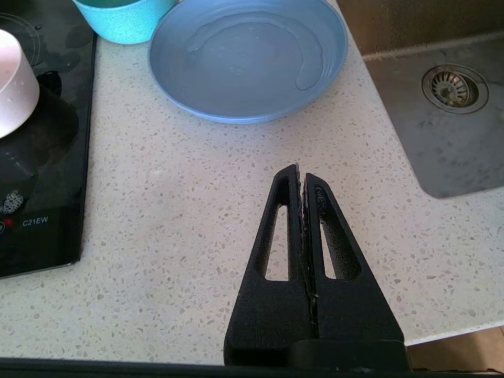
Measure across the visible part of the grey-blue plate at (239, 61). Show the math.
True size ≈ 20.1 cm
Opposite edges: (149, 61), (344, 61)
Apparent size = 344 − 149 = 195 px
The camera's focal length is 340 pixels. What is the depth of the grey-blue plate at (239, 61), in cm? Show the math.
Depth = focal length × true size ÷ apparent size = 340 × 20.1 ÷ 195 = 35.0 cm
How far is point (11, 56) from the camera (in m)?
0.362
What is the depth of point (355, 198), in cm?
29.1
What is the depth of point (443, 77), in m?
0.639
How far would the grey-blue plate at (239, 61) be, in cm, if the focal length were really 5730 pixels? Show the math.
Depth = focal length × true size ÷ apparent size = 5730 × 20.1 ÷ 195 = 590.6 cm
